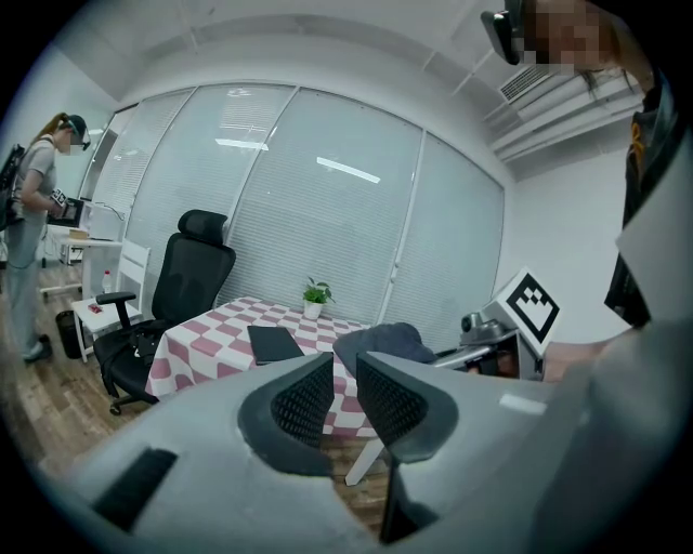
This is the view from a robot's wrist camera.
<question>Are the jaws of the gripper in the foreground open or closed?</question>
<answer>Slightly open</answer>
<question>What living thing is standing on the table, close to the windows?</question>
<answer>Plant</answer>
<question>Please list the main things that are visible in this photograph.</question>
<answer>The photograph shows a table with a checkered tablecloth, a potted plant, a flat black object, a bunched grey cloth, a black office chair, a white chair, a device with a black-and-white marker, and two people.</answer>
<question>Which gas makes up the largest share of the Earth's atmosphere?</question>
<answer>Nitrogen</answer>
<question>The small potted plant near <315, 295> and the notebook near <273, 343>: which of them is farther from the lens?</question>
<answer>the small potted plant</answer>
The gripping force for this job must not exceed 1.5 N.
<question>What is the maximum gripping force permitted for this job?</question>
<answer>The maximum permitted gripping force is 1.5 N.</answer>
